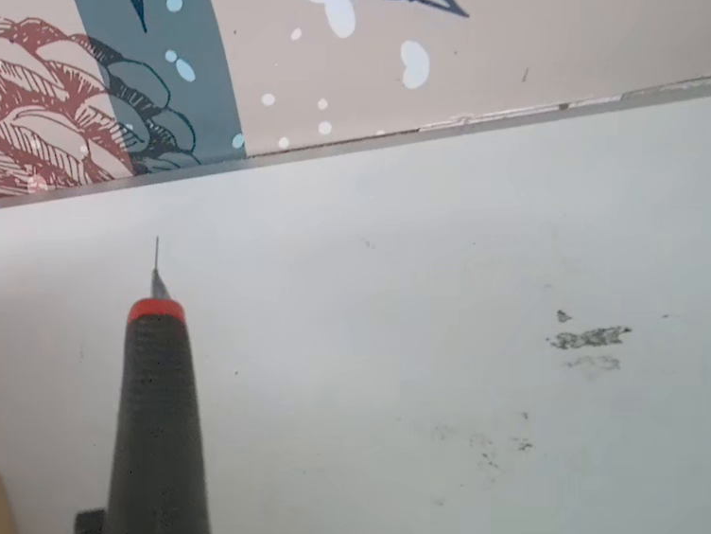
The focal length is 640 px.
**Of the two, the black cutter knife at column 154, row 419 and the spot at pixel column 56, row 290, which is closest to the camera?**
the black cutter knife at column 154, row 419

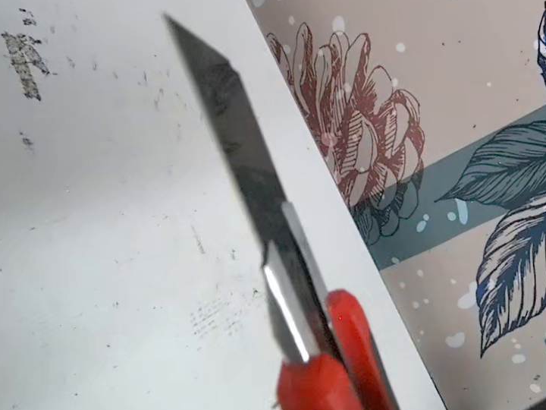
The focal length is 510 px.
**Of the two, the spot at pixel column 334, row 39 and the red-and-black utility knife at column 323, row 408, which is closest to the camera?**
the red-and-black utility knife at column 323, row 408

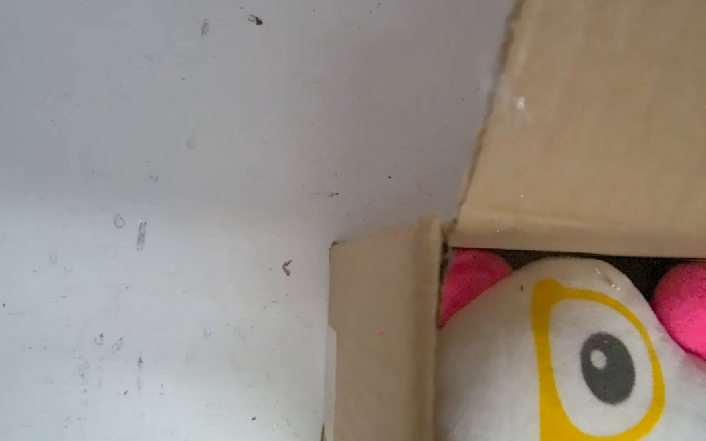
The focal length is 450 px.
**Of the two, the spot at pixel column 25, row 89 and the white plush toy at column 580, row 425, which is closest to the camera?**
the white plush toy at column 580, row 425

